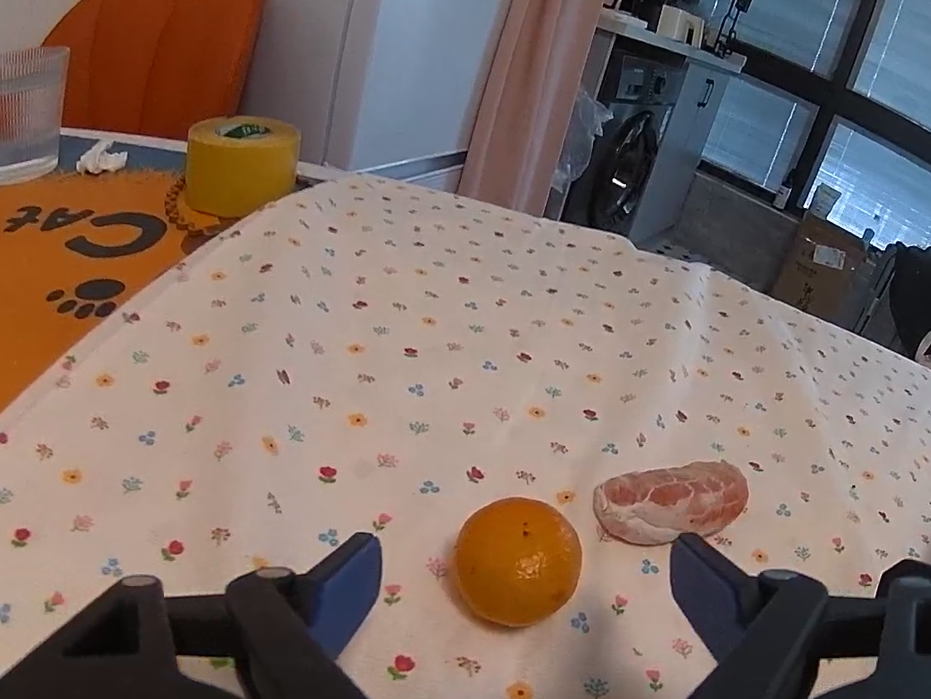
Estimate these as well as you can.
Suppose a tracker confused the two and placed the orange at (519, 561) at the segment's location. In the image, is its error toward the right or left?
right
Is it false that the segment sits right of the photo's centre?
no
